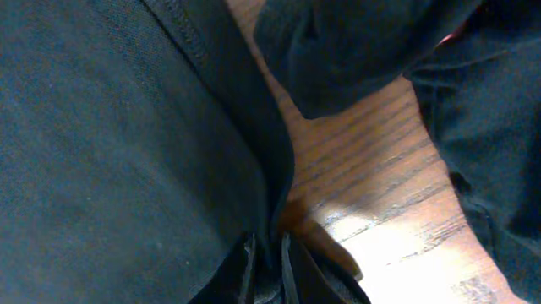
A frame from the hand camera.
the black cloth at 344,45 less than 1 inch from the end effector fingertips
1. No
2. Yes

1

